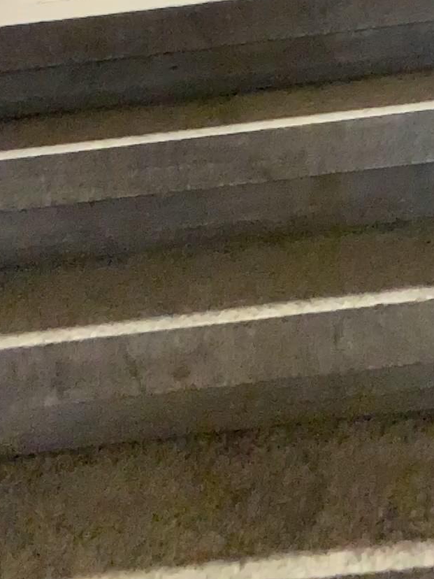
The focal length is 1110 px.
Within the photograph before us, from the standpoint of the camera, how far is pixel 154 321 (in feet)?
4.55

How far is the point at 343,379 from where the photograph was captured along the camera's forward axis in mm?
1408

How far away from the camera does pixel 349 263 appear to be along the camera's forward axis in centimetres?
148

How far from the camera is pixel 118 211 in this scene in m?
1.62

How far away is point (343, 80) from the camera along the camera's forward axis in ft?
5.84

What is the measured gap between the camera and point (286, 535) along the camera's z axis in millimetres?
1215

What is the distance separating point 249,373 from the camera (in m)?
1.40

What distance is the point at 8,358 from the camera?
140cm

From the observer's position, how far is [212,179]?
1594mm
